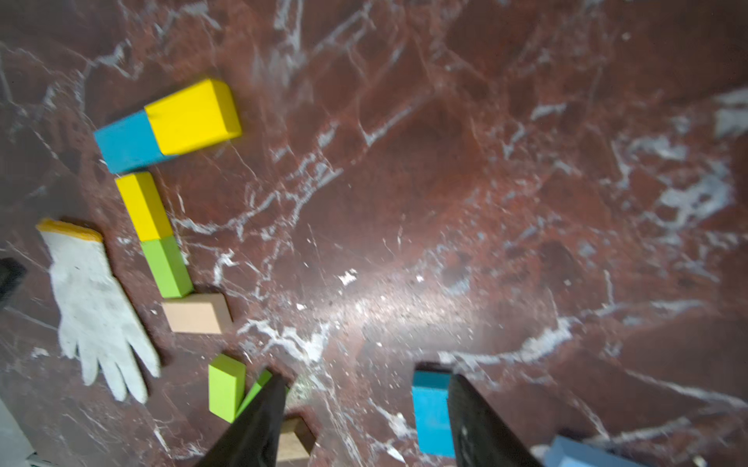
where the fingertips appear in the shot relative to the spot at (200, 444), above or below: above
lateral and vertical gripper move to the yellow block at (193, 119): left by 11.4 cm, up by 7.4 cm
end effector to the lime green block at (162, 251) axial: 12.5 cm
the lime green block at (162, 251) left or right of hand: left
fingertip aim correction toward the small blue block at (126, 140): left by 17.7 cm, up by 6.0 cm
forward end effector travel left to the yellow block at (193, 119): 12.1 cm
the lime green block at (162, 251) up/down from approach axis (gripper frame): down by 2.2 cm
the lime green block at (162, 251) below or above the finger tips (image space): above
